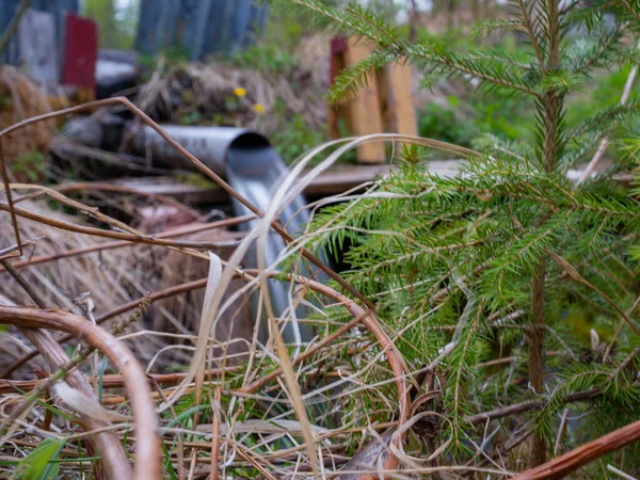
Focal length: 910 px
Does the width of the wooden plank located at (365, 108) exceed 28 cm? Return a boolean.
false
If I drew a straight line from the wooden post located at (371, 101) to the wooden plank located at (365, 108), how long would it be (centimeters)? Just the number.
4
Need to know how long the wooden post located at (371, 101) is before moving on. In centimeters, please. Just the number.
48
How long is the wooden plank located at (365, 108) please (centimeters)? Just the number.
48
